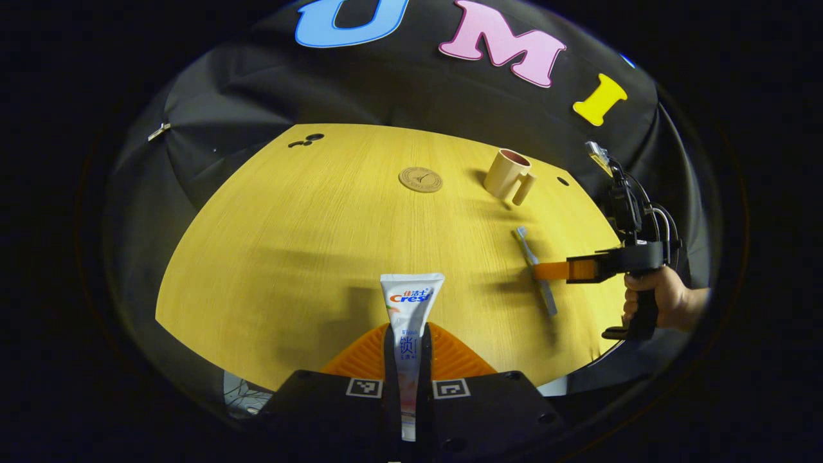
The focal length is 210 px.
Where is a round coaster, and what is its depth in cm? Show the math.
Position in the image: (421, 179)
Opposite edges: (399, 174), (441, 184)
Span in the image = √((441 − 399)² + (184 − 174)²) = 43 px
True span ≈ 9.0 cm
Depth = focal length × true span ÷ span in the image = 210 × 9.0 ÷ 43 = 44.0 cm
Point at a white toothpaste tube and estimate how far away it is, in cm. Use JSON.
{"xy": [409, 290], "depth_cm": 12.7}
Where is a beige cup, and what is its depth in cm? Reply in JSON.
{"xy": [510, 168], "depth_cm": 35.1}
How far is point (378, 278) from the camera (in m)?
0.250
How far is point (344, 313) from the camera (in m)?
0.210
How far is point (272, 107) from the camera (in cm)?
43.4
